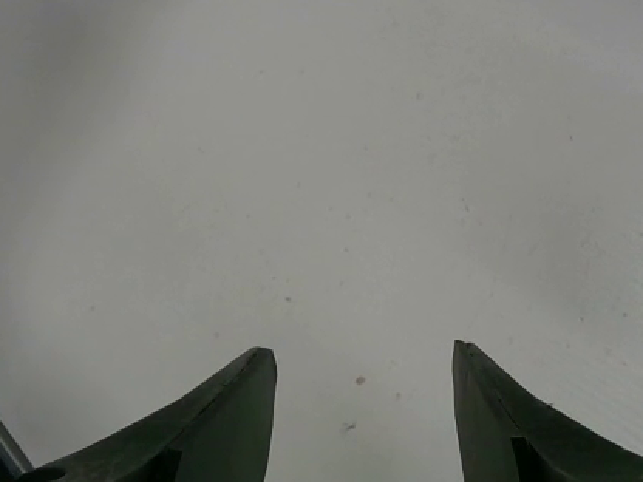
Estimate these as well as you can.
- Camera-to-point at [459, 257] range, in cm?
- 33.5 cm.
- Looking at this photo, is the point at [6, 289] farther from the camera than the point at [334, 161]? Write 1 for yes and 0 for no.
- 1
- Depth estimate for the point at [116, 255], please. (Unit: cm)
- 45.8 cm.
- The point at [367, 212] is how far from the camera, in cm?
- 36.9 cm.
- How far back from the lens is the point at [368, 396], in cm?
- 34.1 cm.
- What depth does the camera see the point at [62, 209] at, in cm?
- 49.7 cm.
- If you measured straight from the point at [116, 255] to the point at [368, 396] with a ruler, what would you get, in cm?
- 22.3 cm.
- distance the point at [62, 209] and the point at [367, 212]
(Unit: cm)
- 26.1 cm.
